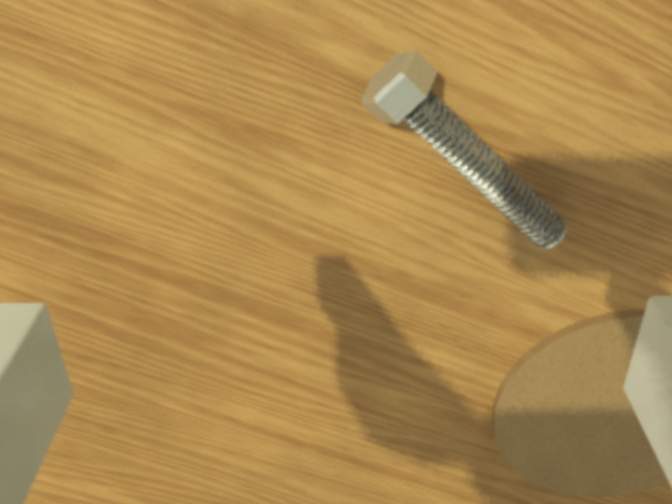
- depth of the point at [251, 128]: 20.0 cm.
- depth of the coaster at [577, 411]: 26.0 cm.
- depth of the bolt at [459, 145]: 18.7 cm.
- depth of the point at [294, 68]: 19.0 cm.
- depth of the point at [223, 439]: 27.6 cm.
- depth of the point at [167, 329]: 24.5 cm.
- foreground pick, the point at [72, 190] vs the point at [249, 400]: The point at [72, 190].
